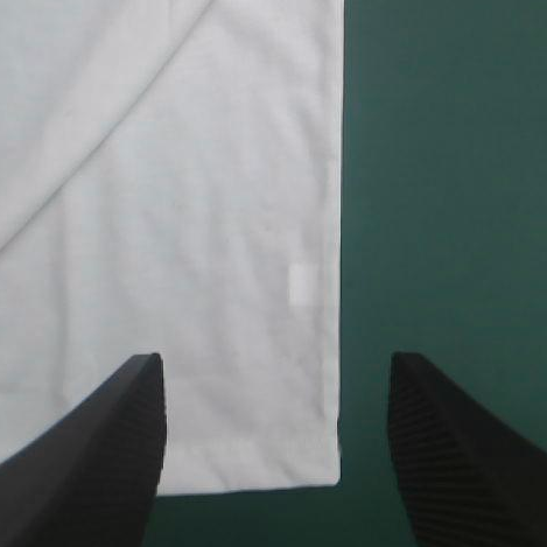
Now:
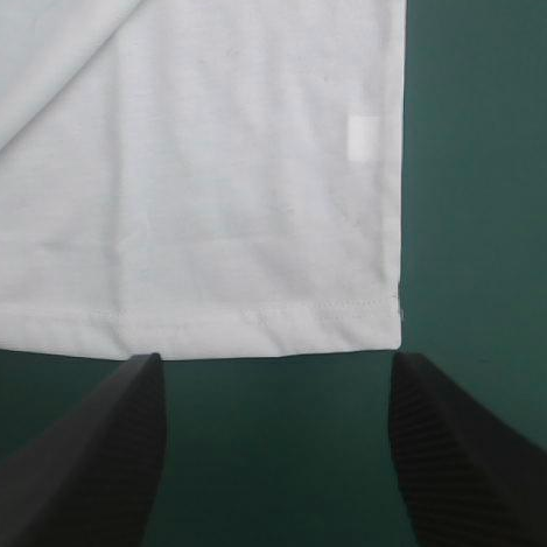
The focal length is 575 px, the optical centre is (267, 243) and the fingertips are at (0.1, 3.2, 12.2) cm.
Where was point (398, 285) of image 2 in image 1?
[337, 423]
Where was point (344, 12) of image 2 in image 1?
[283, 168]
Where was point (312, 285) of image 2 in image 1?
[256, 422]
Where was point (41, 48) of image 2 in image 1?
out of view
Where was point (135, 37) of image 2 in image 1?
[82, 191]
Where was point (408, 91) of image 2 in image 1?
[345, 241]
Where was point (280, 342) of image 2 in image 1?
[225, 478]
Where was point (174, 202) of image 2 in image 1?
[121, 345]
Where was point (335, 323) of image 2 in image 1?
[277, 459]
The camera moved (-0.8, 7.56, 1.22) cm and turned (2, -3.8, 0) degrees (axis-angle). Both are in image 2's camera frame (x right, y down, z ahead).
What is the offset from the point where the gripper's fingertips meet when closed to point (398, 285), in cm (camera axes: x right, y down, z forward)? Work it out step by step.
In image 1: (337, 423)
Lens distortion: small
Without the rotation = (337, 423) rotated by (-2, 3.8, 0) degrees = (377, 447)
Disparity in y = 447 - 285 = 162 px
Pixels from centre = 447 - 243 = 204 px
Depth = (focal length * move down - pixels from centre * move ahead) / disparity = (575 * 7.56 - 204 * 1.22) / 162 = (4347 - 248.88) / 162 = 4098.12 / 162 = 25.3 cm
Right of the camera = (x - centre x) * depth / focal length = (398 - 267) * 25.3 / 575 = 5.8 cm
Down from the camera = (y - centre y) * depth / focal length = (285 - 243) * 25.3 / 575 = 1.8 cm
Offset = (right, down, depth) - fingertips = (5.8, 1.8, 25.3) - (0.1, 3.2, 12.2) = (5.7, -1.4, 13.1) cm
Is that point where the fingertips would close? no
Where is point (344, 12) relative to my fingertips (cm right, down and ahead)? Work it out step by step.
In image 1: (283, 168)
Lens distortion: small
Without the rotation = (283, 168) rotated by (-2, 3.8, 0) degrees = (321, 188)
Disparity in y = 188 - 12 = 176 px
Pixels from centre = 188 - 243 = -55 px
Depth = (focal length * move down - pixels from centre * move ahead) / disparity = (575 * 7.56 - (-55) * 1.22) / 176 = (4347 - (-67.1)) / 176 = 4414.1 / 176 = 25.1 cm
Right of the camera = (x - centre x) * depth / focal length = (344 - 267) * 25.1 / 575 = 3.4 cm
Down from the camera = (y - centre y) * depth / focal length = (12 - 243) * 25.1 / 575 = -10.1 cm
Offset = (right, down, depth) - fingertips = (3.4, -10.1, 25.1) - (0.1, 3.2, 12.2) = (3.3, -13.3, 12.9) cm
Is that point where the fingertips would close? no
